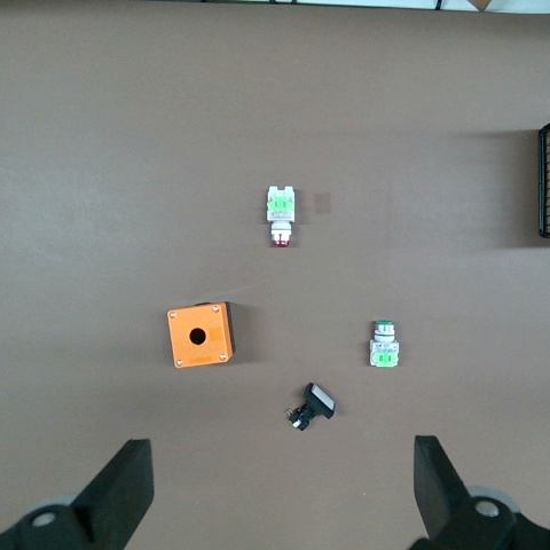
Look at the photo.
Q: sideways offset the orange box at (202,338) vs gripper
I need it in millimetres. Return JSON. Use signs: + is right.
A: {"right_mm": -139}
Q: please estimate depth for the orange box at (202,338)
I need it in millimetres. Return JSON.
A: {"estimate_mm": 591}
